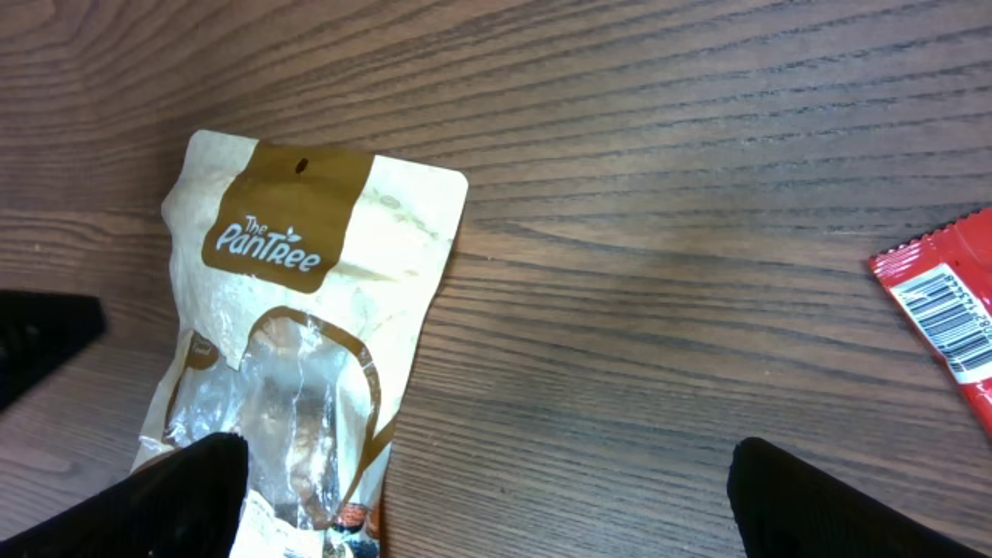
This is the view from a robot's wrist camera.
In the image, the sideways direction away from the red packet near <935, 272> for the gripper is left.
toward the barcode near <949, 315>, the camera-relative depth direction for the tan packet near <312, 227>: closer
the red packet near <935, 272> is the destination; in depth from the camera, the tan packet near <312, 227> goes closer
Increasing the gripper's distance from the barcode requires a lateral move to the left.
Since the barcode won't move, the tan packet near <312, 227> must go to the right in the image to meet it.
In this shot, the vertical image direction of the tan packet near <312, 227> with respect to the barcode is up.
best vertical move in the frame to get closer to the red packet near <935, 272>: up
